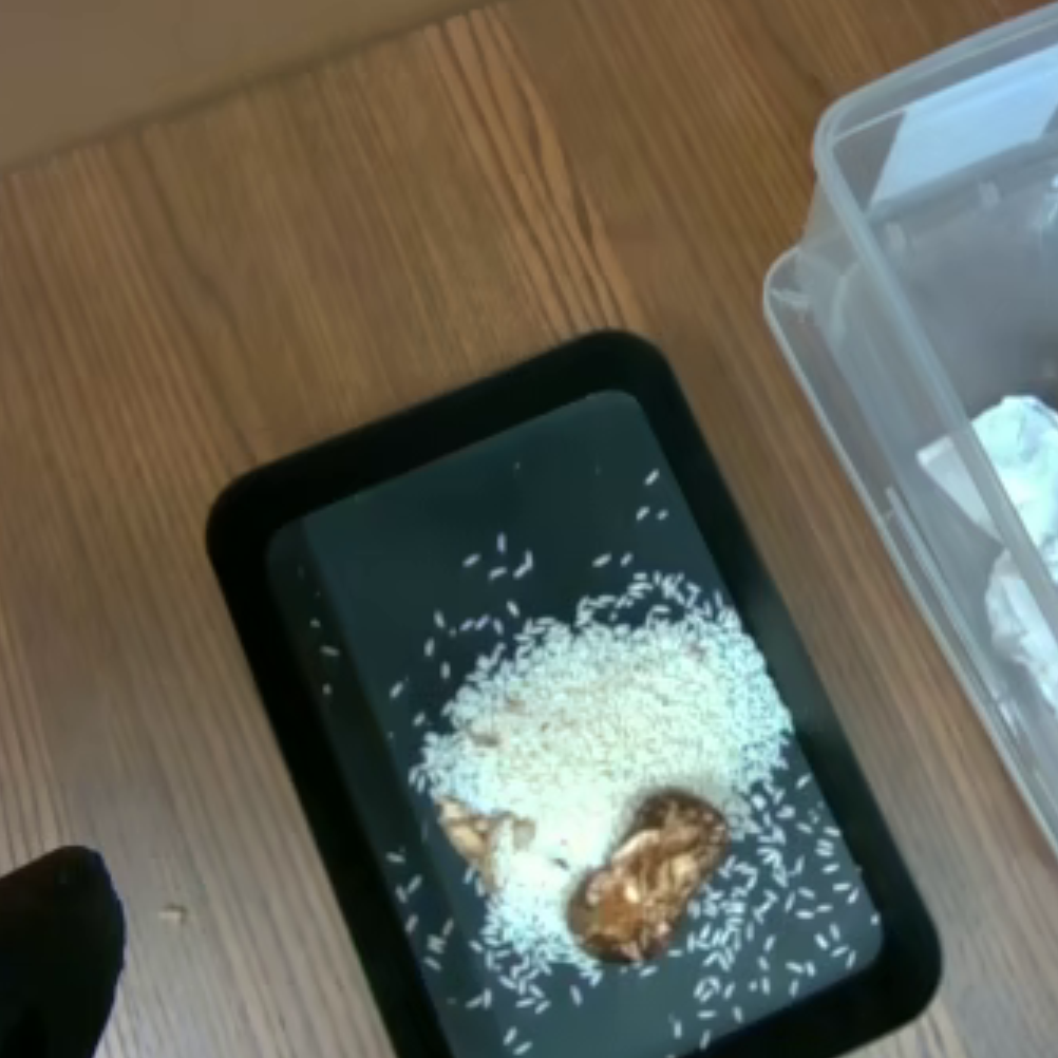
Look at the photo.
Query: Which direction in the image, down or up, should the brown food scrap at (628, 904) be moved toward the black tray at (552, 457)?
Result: up
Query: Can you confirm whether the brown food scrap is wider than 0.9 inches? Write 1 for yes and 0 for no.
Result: 1
